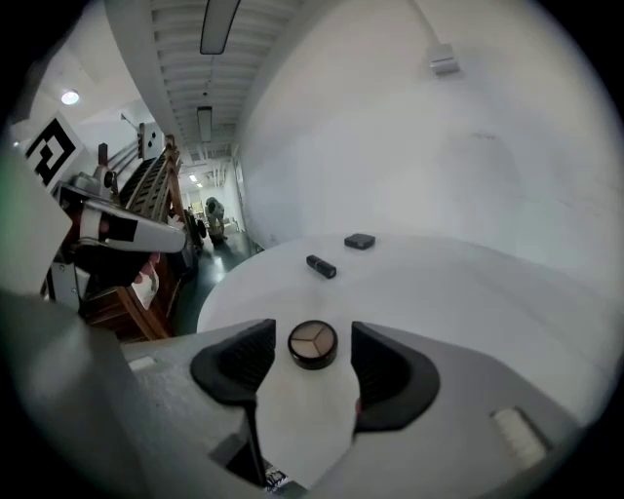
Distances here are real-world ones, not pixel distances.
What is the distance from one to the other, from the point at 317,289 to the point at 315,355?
123 mm

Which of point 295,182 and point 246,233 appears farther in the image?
point 246,233

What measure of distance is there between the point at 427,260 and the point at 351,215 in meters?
0.477

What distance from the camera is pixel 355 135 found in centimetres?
53.7

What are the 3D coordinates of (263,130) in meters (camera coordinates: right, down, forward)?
(-0.525, -1.261, 1.255)

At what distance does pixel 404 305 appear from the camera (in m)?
0.174

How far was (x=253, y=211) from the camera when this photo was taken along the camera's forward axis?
2320mm

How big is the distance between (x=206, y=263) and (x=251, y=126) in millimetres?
2276

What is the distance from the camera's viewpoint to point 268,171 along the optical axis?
55.30 inches

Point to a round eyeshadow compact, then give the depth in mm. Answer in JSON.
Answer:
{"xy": [313, 344], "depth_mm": 121}

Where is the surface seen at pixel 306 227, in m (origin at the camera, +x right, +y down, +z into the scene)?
(-0.051, -0.164, 1.090)

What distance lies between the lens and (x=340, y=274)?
26.9 cm

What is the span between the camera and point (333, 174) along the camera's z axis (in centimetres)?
71.4

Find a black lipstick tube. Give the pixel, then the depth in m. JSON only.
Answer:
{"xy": [321, 267], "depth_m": 0.267}

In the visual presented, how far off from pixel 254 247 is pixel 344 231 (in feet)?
7.860

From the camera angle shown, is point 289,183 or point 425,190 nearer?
point 425,190

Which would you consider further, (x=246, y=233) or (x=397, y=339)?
(x=246, y=233)

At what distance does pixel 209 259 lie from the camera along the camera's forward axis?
7.779ft

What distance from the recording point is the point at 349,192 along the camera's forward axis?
67.1 cm

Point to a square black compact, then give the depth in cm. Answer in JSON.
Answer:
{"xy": [361, 242], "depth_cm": 36.4}
